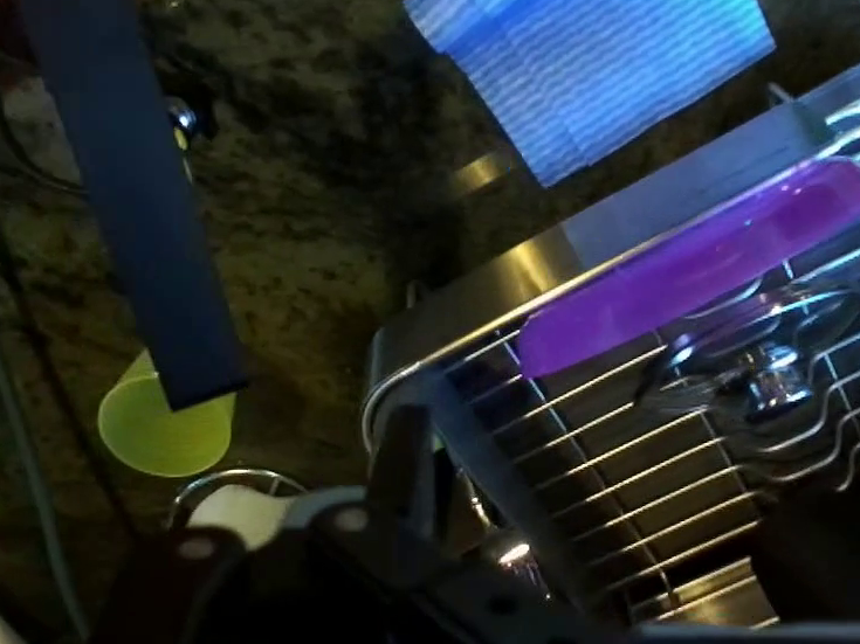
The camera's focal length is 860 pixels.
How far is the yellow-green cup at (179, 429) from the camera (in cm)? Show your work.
Actual span ≈ 7.7 cm
Endpoints: (107, 393), (225, 452)
Span in the image = √((225 − 107)² + (452 − 393)²) = 132 px
Distance = focal length × actual span / span in the image = 860 × 7.7 / 132 = 50.2 cm
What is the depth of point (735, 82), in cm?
51.3
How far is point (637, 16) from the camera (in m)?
0.483
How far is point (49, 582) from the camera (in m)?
0.686
